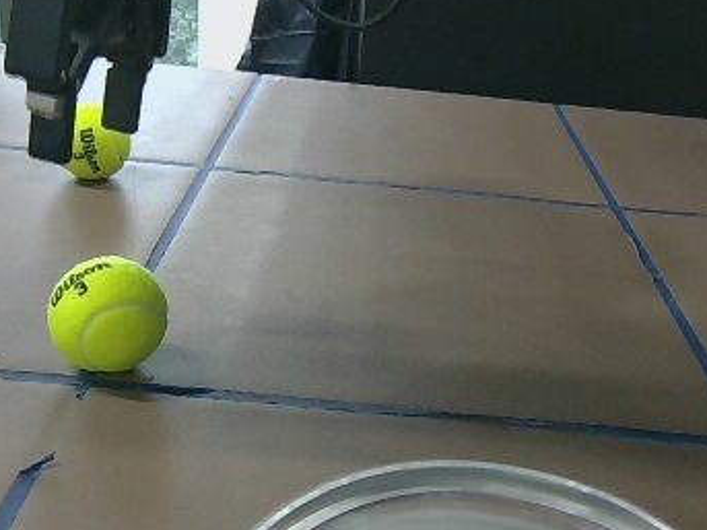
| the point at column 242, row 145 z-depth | 101.0 centimetres |
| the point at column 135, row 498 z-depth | 47.3 centimetres |
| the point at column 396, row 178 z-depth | 95.8 centimetres |
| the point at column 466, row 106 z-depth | 124.5 centimetres |
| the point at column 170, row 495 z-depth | 47.5 centimetres |
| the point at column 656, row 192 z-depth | 99.2 centimetres |
